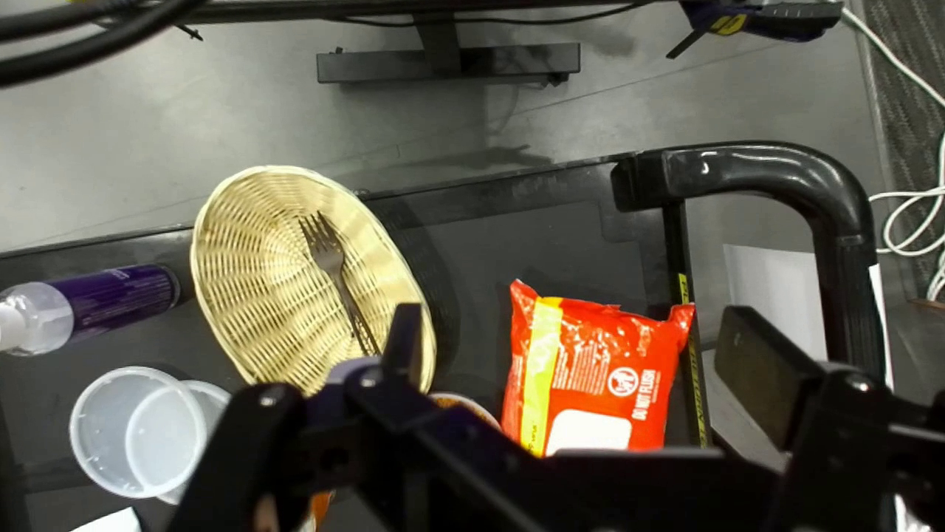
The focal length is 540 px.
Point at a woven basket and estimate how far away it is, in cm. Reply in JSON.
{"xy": [267, 296], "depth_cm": 47.7}
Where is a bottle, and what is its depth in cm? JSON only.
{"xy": [60, 311], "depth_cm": 35.3}
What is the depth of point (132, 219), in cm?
138.6
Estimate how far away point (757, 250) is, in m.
0.55
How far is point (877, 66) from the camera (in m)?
1.31
